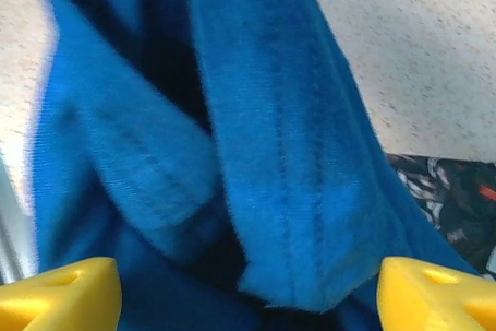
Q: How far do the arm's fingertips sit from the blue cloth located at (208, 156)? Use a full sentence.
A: The gap from the gripper tips to the blue cloth located at (208, 156) is around 3.0 cm.
